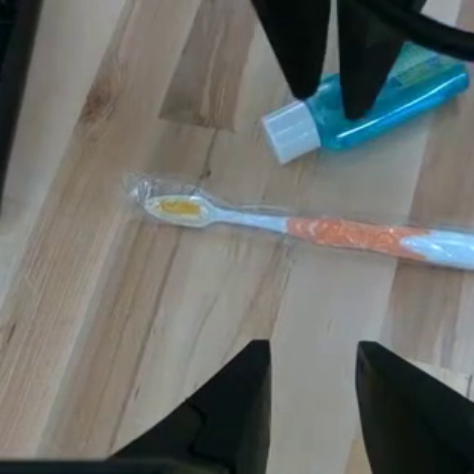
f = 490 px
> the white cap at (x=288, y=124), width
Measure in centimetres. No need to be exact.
2
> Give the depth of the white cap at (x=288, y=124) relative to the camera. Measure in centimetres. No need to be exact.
22
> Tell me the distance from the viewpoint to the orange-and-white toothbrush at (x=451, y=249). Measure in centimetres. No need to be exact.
20
